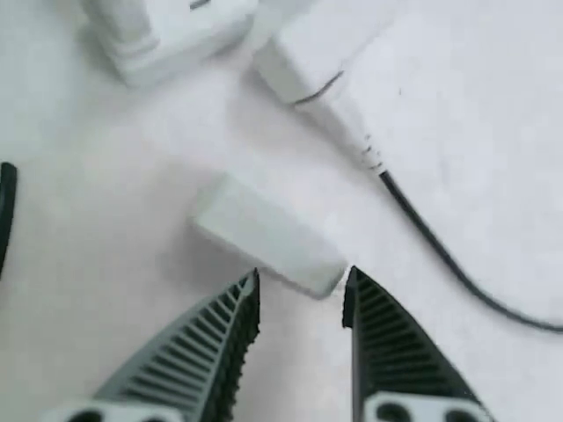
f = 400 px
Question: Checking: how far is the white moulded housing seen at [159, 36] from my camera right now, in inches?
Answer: about 4.4 in

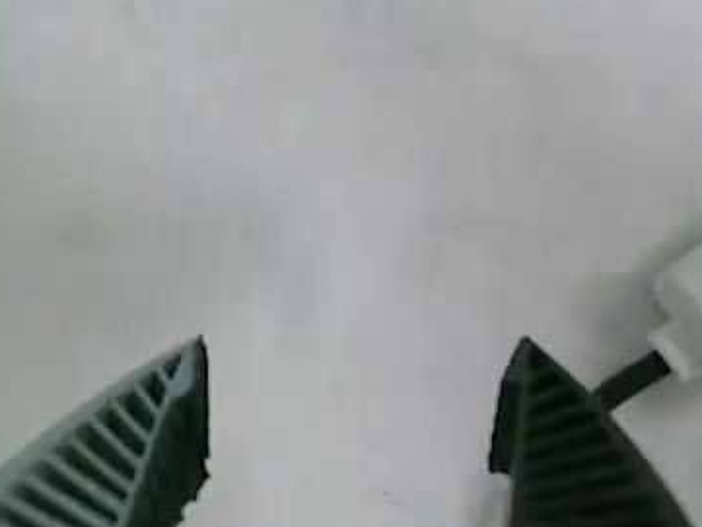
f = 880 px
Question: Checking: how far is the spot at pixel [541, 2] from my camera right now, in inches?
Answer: about 7.8 in

